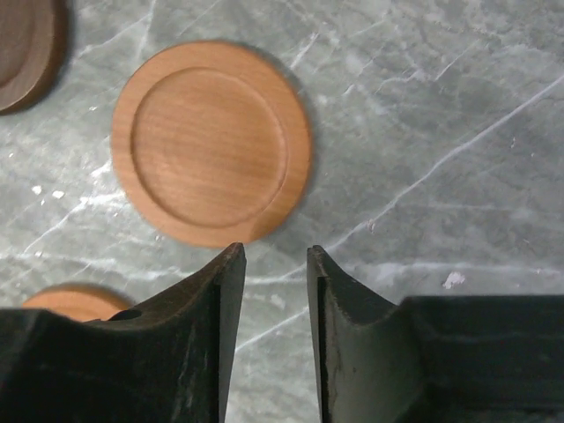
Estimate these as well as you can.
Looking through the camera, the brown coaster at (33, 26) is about 14.3 cm away.
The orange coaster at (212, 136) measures 8.9 cm across.
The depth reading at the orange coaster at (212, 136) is 15.0 cm.
